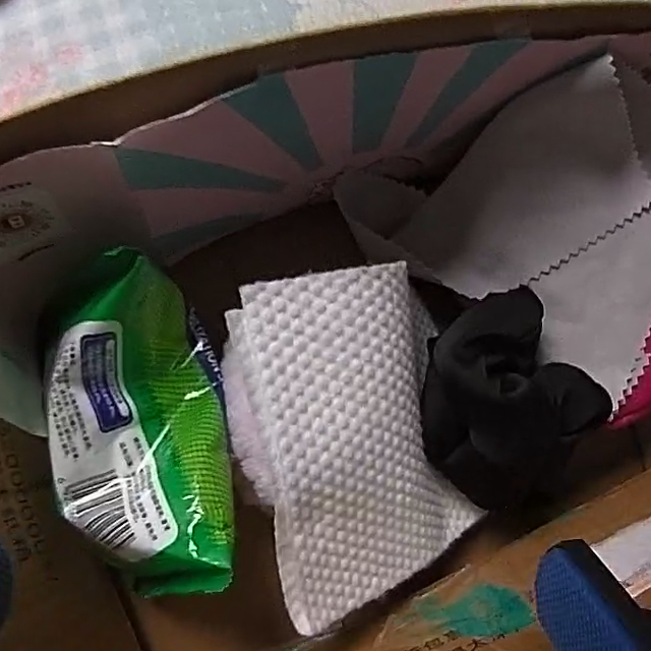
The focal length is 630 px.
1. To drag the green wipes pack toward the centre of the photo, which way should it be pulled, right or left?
right
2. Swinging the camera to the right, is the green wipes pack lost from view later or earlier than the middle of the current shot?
earlier
